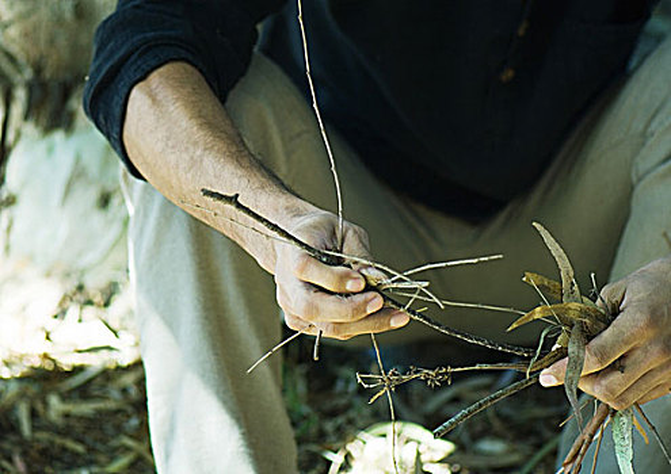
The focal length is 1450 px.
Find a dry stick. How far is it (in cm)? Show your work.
Position in the image: (339, 259)
Opposite edges: (204, 188), (532, 354)
Size in pixels = √((532 − 204)² + (354 − 188)²) = 368 px
Real size ≈ 28.4 cm
Distance from the camera = focal length × real size ÷ size in pixels = 1450 × 28.4 ÷ 368 = 111.9 cm
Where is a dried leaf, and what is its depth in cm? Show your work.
Position in the image: (575, 369)
Opposite edges: (576, 321), (580, 431)
Size in pixels = √((580 − 576)² + (431 − 321)²) = 110 px
Real size ≈ 8.7 cm
Distance from the camera = focal length × real size ÷ size in pixels = 1450 × 8.7 ÷ 110 = 114.7 cm
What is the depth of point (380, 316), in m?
1.134
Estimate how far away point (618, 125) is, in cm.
156.6
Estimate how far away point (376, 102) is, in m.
1.601
